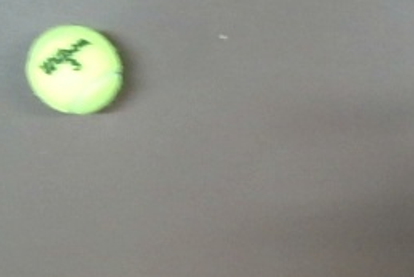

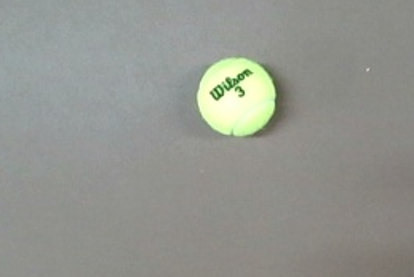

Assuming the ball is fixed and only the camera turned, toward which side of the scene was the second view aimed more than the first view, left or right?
Left

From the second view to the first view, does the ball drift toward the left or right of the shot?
Left

